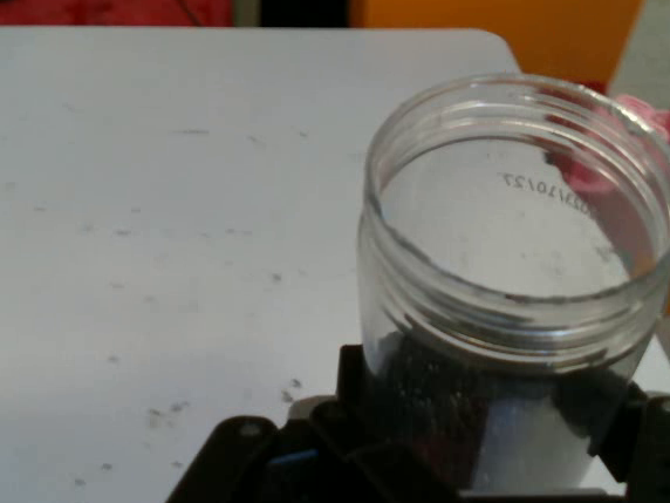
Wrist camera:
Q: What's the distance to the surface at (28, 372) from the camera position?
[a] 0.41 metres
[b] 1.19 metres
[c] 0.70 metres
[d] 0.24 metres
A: [a] 0.41 metres
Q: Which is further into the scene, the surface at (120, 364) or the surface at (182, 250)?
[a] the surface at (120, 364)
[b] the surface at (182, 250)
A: [b] the surface at (182, 250)
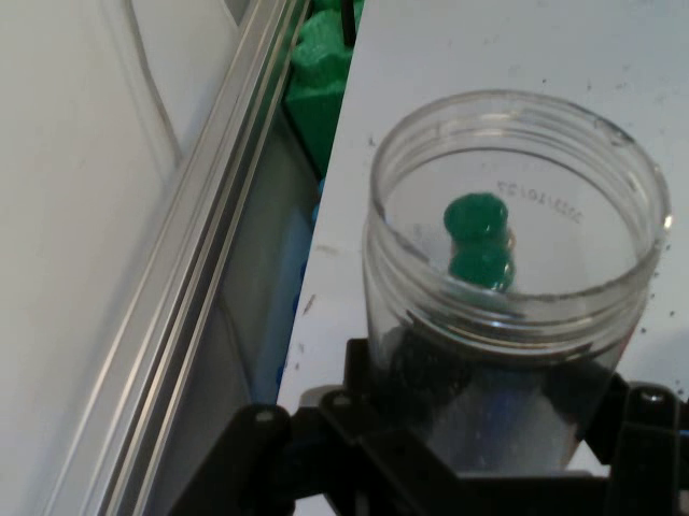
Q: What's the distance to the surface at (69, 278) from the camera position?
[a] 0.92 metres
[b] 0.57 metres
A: [b] 0.57 metres
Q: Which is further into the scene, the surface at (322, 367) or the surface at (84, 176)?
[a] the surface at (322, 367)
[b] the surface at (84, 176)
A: [b] the surface at (84, 176)
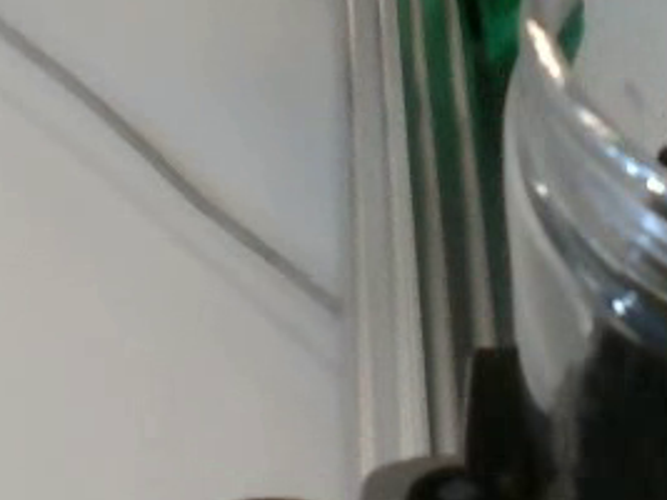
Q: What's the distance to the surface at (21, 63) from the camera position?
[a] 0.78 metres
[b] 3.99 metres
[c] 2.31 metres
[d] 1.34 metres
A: [a] 0.78 metres
